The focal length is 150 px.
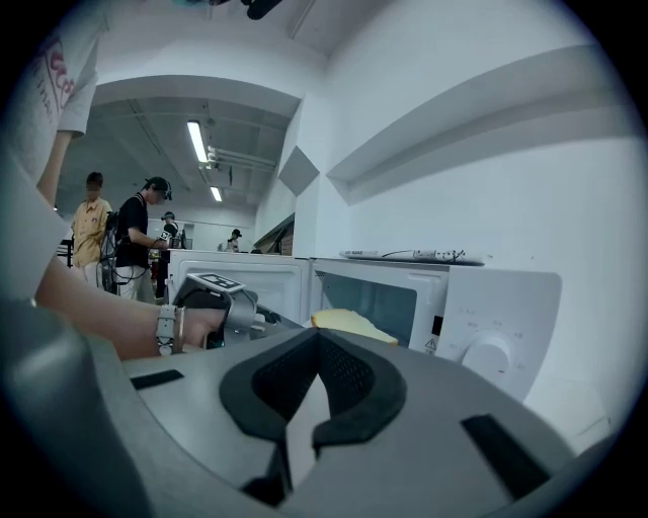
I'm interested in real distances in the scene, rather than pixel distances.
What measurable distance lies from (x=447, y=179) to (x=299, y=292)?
1.946 feet

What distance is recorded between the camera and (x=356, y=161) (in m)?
0.66

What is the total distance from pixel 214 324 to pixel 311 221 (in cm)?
76.7

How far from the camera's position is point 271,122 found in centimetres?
208.6

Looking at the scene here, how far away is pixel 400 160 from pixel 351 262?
1.887 ft

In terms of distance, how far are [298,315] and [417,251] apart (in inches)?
13.35

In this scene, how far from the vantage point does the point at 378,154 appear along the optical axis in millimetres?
585

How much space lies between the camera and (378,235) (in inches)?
26.41

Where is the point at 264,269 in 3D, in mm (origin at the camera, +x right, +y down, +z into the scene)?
(-146, 35, 365)

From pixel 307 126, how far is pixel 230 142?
9.568 feet

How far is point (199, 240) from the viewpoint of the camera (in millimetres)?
4426

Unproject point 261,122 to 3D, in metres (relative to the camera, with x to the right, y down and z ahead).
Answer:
(-1.061, -2.289, 2.038)

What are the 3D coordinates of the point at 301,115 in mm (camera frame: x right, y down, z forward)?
(-137, -865, 746)

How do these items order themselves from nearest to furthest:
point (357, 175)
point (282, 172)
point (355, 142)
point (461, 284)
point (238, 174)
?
point (461, 284) → point (355, 142) → point (357, 175) → point (282, 172) → point (238, 174)

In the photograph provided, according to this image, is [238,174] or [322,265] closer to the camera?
[322,265]

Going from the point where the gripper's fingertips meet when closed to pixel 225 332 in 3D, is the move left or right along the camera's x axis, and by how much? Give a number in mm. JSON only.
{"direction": "left", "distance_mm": 92}

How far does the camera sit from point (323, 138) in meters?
0.80

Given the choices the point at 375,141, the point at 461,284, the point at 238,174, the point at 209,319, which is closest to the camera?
the point at 461,284

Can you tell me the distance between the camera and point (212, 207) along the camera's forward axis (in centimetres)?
446.1

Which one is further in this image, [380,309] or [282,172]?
[282,172]

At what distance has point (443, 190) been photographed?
1.338 ft

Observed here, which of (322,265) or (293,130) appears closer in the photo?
(322,265)

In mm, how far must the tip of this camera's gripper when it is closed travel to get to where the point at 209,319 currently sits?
121

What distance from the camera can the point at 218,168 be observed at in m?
2.90

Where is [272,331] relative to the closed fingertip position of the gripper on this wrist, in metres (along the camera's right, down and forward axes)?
(-0.058, 0.045, 0.074)

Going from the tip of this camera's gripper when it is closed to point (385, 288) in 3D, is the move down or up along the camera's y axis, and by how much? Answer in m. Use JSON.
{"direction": "down", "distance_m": 0.068}

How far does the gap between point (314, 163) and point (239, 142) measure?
297.9 cm
